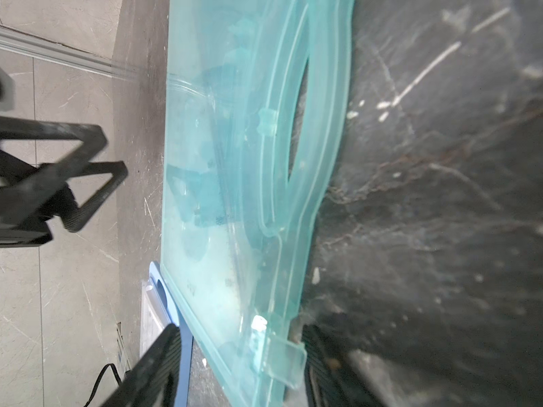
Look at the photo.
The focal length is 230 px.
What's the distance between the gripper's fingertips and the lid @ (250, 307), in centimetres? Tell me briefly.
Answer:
Measured from the fingertips, the lid @ (250, 307) is 3.7 cm away.
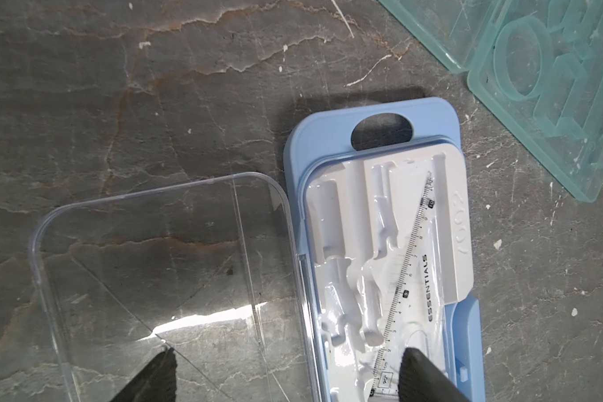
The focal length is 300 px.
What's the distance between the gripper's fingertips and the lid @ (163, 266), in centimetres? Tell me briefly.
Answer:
Measured from the fingertips, the lid @ (163, 266) is 7.2 cm away.
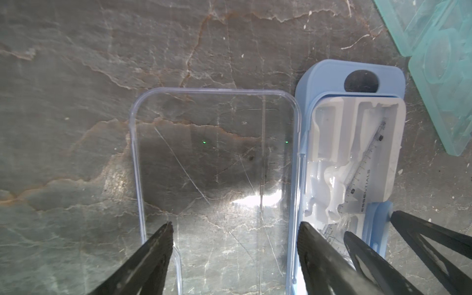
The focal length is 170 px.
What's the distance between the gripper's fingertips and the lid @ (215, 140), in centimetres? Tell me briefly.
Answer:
Measured from the fingertips, the lid @ (215, 140) is 5.5 cm away.
